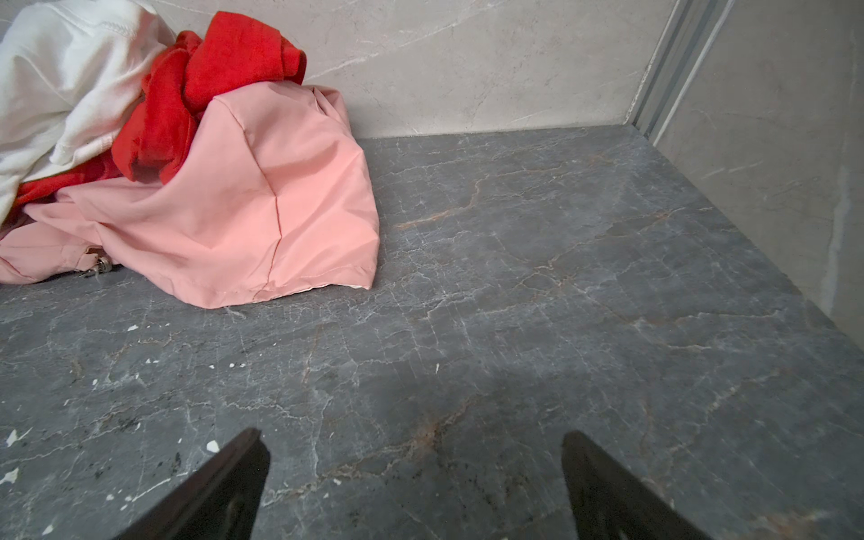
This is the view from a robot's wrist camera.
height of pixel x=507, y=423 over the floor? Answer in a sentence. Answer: Its height is 0 millimetres.
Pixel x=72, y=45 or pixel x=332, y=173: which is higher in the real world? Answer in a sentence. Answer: Pixel x=72, y=45 is higher.
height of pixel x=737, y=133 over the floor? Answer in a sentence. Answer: Its height is 27 millimetres.
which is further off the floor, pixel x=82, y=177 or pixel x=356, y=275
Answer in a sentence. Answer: It's pixel x=82, y=177.
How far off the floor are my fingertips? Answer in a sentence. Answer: The tips are 80 millimetres up.
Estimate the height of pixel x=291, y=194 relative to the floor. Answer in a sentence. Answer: Its height is 38 millimetres.
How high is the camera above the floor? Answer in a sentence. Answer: The camera is at 184 millimetres.
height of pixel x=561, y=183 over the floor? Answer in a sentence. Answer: Its height is 0 millimetres.
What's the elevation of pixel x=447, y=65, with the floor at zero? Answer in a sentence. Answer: Its height is 61 millimetres.
